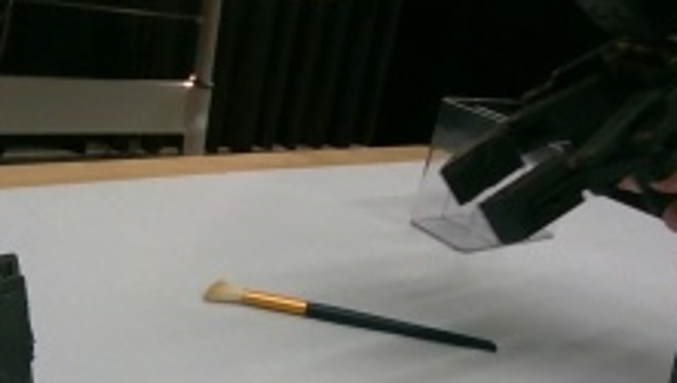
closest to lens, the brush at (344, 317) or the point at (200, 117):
brush at (344, 317)
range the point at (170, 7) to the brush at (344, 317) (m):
1.98
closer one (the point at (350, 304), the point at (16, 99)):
point at (350, 304)
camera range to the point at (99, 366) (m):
0.28
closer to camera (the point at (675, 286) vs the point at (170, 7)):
point at (675, 286)
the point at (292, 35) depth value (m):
2.50
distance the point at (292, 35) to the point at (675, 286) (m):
2.11
